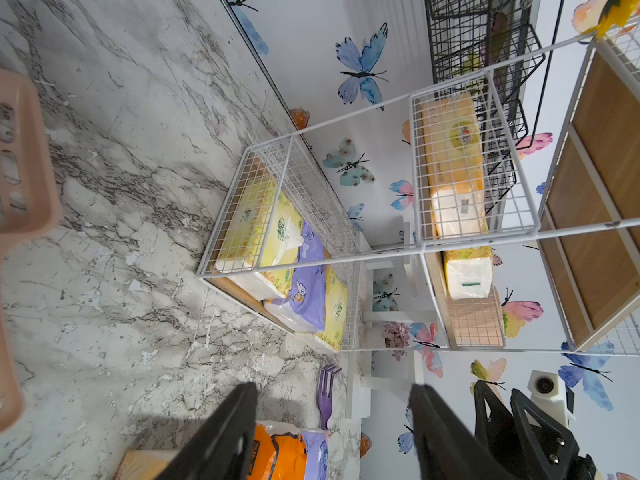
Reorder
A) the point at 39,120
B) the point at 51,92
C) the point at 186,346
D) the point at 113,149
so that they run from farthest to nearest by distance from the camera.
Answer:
the point at 186,346 → the point at 113,149 → the point at 51,92 → the point at 39,120

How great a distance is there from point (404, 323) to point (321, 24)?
26.08 inches

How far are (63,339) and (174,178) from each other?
0.16 metres

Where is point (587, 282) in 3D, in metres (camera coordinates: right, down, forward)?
(0.320, 0.048, 0.305)

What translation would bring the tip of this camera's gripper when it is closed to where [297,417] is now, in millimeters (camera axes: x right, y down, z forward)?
(-41, 226, 354)

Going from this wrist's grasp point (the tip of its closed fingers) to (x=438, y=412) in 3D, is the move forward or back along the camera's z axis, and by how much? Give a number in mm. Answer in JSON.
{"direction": "back", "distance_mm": 20}

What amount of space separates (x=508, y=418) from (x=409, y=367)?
0.32 meters

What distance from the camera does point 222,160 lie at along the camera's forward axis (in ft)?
1.18

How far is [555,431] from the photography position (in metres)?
0.26

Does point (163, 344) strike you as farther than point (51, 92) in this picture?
Yes

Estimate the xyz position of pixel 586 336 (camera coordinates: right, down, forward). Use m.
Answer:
(0.340, 0.115, 0.324)

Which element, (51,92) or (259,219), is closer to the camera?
(51,92)

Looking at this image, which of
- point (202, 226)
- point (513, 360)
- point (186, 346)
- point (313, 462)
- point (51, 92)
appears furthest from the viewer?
point (513, 360)

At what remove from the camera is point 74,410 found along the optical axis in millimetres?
199

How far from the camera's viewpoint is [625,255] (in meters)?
0.23

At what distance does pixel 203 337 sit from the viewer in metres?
0.30

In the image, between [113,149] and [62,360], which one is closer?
[62,360]

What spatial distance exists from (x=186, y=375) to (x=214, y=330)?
0.05m

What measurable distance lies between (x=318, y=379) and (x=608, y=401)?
0.65 m

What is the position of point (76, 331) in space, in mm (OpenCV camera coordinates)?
(-179, 63, 206)

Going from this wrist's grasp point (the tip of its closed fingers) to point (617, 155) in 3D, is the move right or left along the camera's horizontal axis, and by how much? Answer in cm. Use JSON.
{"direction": "right", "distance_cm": 26.5}

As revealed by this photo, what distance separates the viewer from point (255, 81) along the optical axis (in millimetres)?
442

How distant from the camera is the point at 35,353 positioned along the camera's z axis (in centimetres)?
18.6

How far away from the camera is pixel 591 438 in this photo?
54.8 centimetres

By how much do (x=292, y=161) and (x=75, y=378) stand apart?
0.42 metres

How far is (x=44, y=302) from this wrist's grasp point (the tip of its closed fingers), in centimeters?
21.7

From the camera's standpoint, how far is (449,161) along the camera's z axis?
24.1 cm
